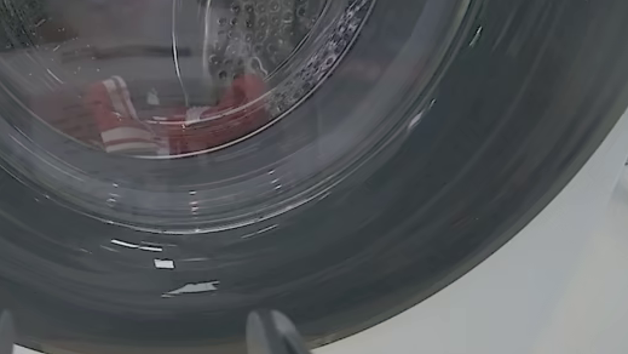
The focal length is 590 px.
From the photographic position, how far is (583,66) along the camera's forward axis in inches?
13.85

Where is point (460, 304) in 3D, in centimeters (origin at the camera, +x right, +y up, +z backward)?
(10.3, -9.4, -46.4)

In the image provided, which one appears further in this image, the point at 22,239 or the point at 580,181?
the point at 580,181

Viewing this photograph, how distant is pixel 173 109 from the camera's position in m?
0.395

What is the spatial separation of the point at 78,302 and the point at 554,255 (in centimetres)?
33.0

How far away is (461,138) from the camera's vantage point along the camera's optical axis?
1.185ft

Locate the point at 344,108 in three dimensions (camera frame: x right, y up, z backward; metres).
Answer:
(0.016, 0.040, -0.386)

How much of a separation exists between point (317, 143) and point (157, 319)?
14.5 cm

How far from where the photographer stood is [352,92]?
38.7cm

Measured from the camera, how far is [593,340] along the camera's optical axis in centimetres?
81.6

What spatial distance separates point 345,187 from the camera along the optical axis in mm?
368

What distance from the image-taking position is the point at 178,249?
34.8 cm

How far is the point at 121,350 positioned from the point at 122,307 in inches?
1.19

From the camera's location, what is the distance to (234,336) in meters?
0.360

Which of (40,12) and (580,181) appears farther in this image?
(580,181)

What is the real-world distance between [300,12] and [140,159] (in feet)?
0.434

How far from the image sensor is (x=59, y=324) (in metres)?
0.319

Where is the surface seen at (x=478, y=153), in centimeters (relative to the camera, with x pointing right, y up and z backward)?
(8.5, 1.1, -36.2)

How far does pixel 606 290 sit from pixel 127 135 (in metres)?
0.756

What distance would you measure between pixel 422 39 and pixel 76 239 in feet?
0.741
